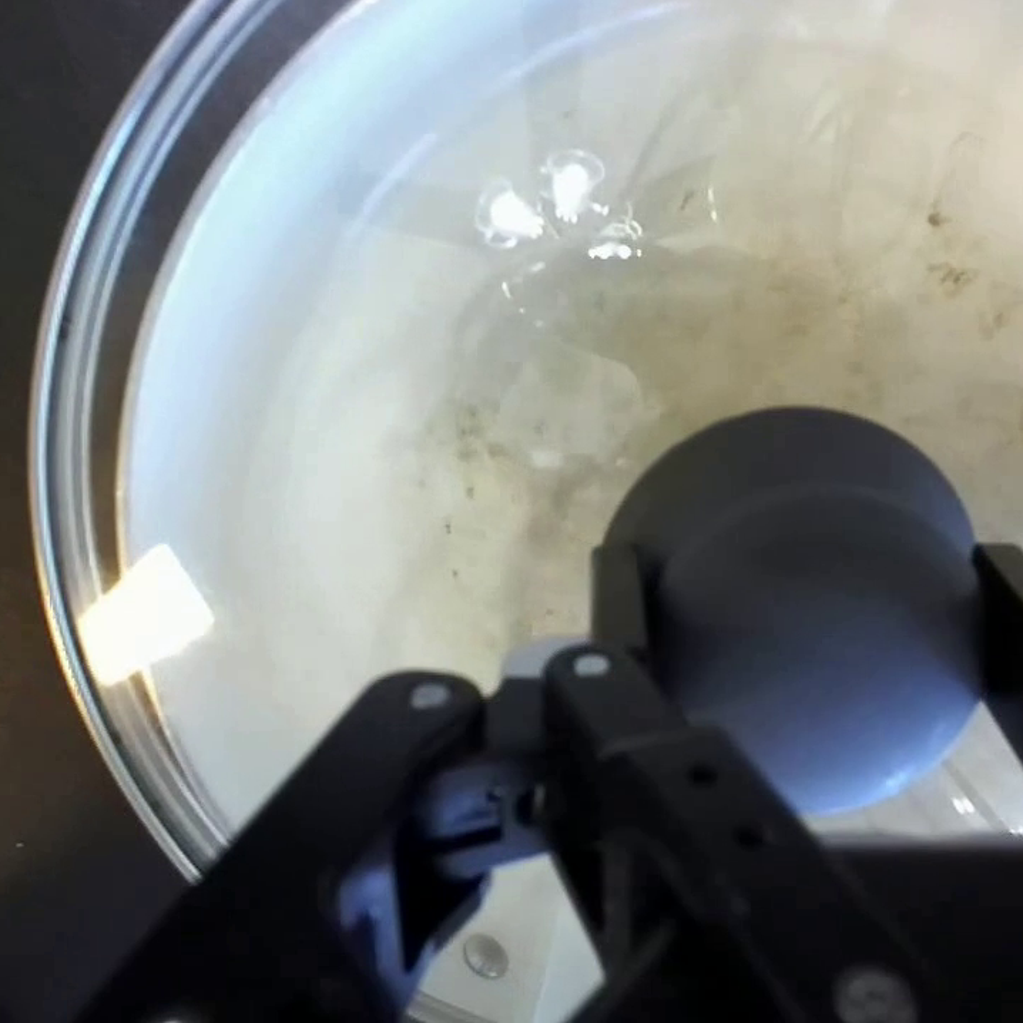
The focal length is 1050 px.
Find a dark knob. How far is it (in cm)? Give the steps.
Position in the image: (814, 639)
Edge pixels: (659, 461), (966, 724)
Size in pixels = √((966 - 659)² + (724 - 461)²) = 404 px
Actual size ≈ 6.2 cm
Depth = focal length · actual size / size in pixels = 1050 · 6.2 / 404 = 16.1 cm
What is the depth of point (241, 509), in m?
0.258
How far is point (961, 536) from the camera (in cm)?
16.4
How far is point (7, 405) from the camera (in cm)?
27.2
